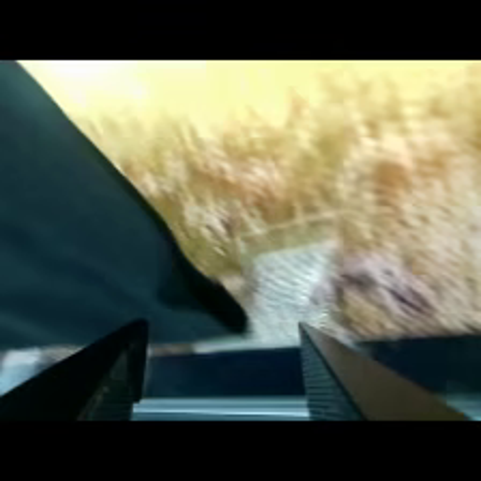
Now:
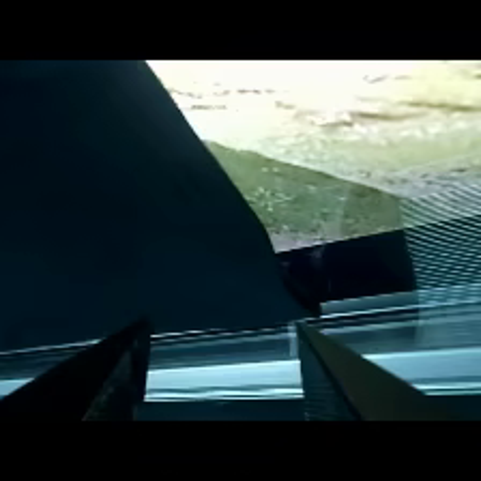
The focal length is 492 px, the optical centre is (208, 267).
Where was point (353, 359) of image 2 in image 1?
on the gripper
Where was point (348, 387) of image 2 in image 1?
on the gripper
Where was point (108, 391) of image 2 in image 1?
on the gripper
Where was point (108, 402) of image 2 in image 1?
on the gripper
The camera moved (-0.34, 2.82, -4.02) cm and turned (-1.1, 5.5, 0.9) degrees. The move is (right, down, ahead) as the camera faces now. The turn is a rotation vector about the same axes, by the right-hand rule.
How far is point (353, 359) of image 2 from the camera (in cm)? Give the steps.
Same point in image 1: it moves with the camera, so can't triangulate
Estimated depth: about 13.1 cm
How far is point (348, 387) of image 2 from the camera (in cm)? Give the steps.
Same point in image 1: it moves with the camera, so can't triangulate
Estimated depth: about 11.5 cm
